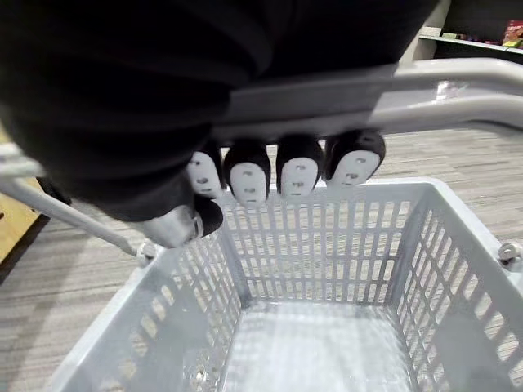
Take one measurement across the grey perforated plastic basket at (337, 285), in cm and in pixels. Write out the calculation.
Physical size ≈ 23.0 cm
Opposite edges: (125, 285), (516, 285)
Size in pixels = 516 - 125 = 391 px
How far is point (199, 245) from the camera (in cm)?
27.2
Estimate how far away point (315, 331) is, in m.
0.34
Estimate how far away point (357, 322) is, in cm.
34.3
